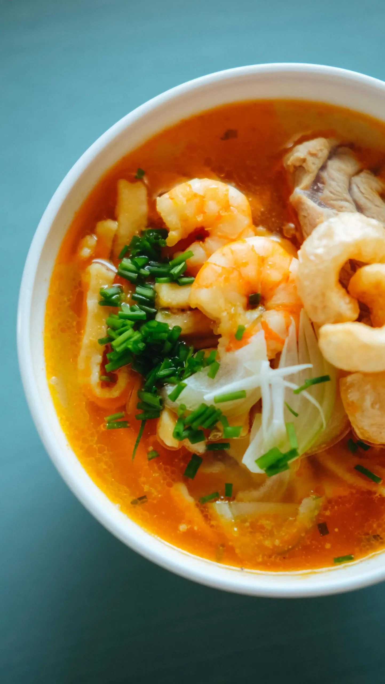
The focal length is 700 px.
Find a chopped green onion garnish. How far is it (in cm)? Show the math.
Position in the image: (138, 438)
Endpoints: (132, 459), (144, 420)
Span in the image = √((144 − 132)² + (459 − 420)²) = 41 px
Actual span ≈ 1.4 cm
Depth = focal length × actual span / span in the image = 700 × 1.4 / 41 = 23.9 cm
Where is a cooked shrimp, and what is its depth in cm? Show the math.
Position in the image: (246, 281)
Endpoints: (209, 259), (289, 322)
Span in the image = √((289 − 209)² + (322 − 259)²) = 102 px
Actual span ≈ 3.3 cm
Depth = focal length × actual span / span in the image = 700 × 3.3 / 102 = 22.6 cm
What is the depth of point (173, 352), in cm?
23.9
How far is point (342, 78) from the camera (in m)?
0.235
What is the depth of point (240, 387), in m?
0.227
